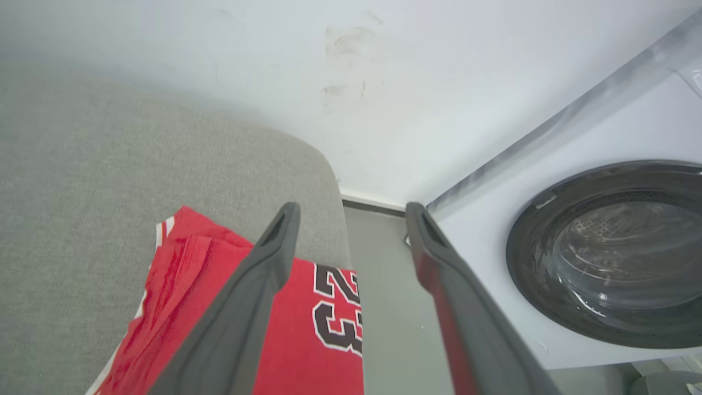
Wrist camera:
camera-nearest of point [258, 27] and the white washing machine at [549, 181]: point [258, 27]
camera-nearest of point [316, 27] and the garment at [307, 323]: the garment at [307, 323]
camera-nearest of point [328, 192] and point [127, 202]: point [127, 202]
camera-nearest of point [594, 24] and point [263, 173]: point [263, 173]
point [565, 28] camera distance: 17 inches
the garment at [307, 323]–the white washing machine at [549, 181] distance: 23 inches
real distance point [565, 28] to point [328, 192]: 19 inches
